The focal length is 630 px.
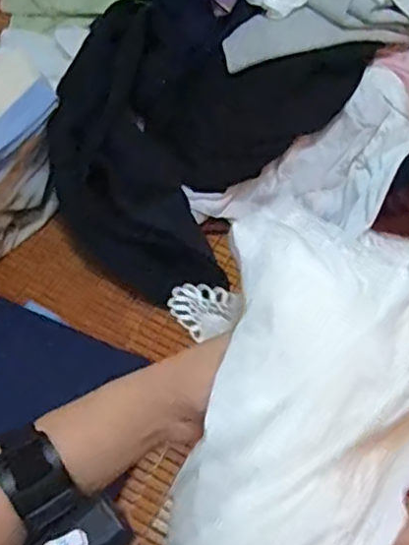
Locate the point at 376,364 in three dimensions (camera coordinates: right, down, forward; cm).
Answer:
(10.1, 5.4, 36.3)

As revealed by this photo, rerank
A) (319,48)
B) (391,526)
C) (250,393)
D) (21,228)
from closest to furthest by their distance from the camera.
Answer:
(250,393) → (391,526) → (319,48) → (21,228)

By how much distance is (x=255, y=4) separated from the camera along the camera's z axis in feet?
3.27

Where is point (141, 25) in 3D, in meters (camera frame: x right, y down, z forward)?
(-0.101, -0.398, 1.022)

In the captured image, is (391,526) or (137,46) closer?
(391,526)

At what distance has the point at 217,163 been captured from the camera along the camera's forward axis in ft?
3.16

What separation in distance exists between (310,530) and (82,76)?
865 mm

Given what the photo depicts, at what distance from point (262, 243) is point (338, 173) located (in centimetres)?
63.9

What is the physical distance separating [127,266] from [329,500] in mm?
664

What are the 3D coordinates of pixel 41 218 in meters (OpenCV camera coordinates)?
(-0.264, -0.087, 1.049)

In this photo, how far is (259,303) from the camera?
362 millimetres

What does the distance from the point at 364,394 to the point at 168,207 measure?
649mm

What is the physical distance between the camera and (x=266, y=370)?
0.35 meters

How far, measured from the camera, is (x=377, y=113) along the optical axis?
947mm

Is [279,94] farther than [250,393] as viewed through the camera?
Yes

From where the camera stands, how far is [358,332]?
361mm

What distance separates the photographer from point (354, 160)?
3.182 feet

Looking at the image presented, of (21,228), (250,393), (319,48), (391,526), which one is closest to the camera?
(250,393)

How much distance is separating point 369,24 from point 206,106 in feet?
0.91

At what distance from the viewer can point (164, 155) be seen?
972 mm

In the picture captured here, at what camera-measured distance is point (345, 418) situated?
0.35 meters

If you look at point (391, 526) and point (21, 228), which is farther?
point (21, 228)

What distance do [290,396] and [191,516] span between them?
89 millimetres
